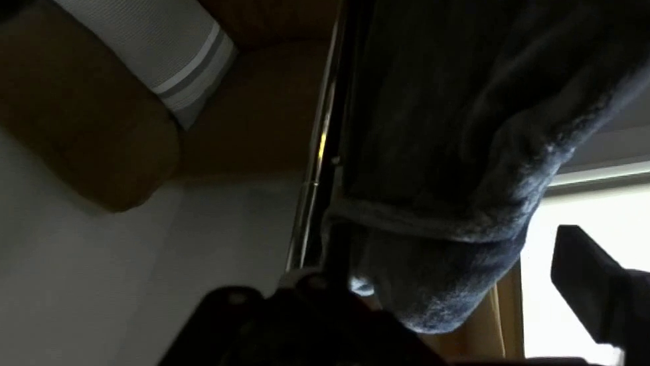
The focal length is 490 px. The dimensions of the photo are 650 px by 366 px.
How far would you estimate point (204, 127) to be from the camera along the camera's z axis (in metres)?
1.517

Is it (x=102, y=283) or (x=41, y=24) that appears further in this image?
(x=102, y=283)

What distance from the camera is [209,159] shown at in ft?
4.929

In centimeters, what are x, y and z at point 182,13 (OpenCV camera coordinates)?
(-38.7, -46.2, 138.7)

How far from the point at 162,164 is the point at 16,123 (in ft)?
1.234

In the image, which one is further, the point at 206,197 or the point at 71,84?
the point at 206,197

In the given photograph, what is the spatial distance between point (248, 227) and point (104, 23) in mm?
872

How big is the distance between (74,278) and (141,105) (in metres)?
0.628

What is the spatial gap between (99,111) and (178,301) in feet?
2.539

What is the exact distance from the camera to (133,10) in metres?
1.292

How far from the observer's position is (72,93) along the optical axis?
134.4cm

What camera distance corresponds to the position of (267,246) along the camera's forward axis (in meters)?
1.804

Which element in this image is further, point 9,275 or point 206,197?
point 206,197

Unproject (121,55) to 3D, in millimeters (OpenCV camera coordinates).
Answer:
(-536, -336, 1352)

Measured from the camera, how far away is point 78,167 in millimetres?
1437

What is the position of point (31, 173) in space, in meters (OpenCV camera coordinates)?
(-0.853, -0.025, 1.498)

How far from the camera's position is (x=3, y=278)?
1.421m

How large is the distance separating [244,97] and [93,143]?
1.420 feet

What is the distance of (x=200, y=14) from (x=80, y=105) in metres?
0.410

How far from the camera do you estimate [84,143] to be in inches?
55.61

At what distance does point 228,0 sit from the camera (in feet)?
4.599
